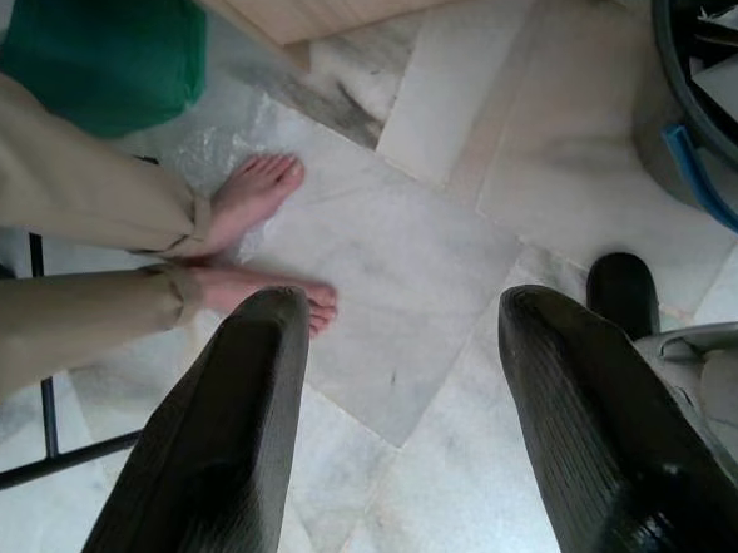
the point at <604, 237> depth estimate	57.2 cm
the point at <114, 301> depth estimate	49.0 cm
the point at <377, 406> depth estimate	65.2 cm
